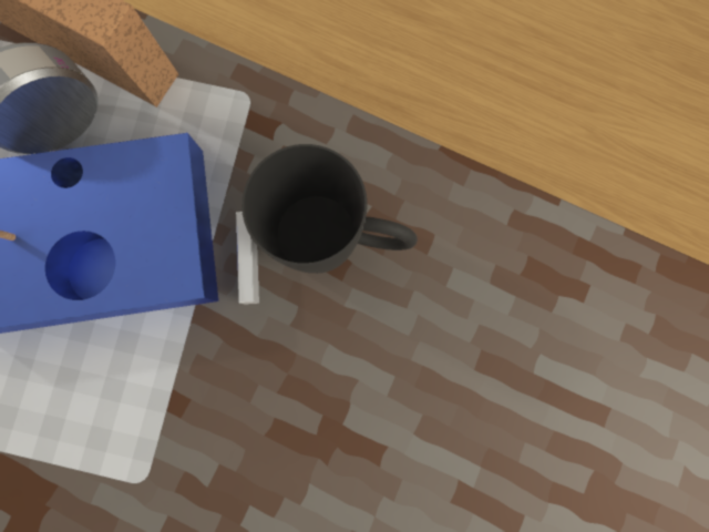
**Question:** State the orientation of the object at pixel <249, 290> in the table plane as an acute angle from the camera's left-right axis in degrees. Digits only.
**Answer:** 86

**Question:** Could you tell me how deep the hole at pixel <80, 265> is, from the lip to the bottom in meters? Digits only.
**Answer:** 0.029

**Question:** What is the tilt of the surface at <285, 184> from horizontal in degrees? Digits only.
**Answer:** 85

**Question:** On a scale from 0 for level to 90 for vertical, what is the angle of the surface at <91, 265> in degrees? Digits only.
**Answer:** 0

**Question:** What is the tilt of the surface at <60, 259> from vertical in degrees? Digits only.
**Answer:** 0

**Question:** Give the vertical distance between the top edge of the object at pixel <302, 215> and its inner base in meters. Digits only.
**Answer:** 0.090

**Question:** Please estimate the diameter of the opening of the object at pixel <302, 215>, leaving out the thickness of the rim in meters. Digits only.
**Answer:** 0.078

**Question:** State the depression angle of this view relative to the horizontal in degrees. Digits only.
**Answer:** 82

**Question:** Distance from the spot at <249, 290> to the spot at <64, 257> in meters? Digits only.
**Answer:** 0.153

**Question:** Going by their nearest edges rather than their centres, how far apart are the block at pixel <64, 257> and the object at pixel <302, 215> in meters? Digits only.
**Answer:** 0.050

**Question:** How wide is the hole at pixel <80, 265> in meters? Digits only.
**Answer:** 0.053

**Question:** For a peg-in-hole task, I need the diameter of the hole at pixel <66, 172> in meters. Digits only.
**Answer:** 0.025

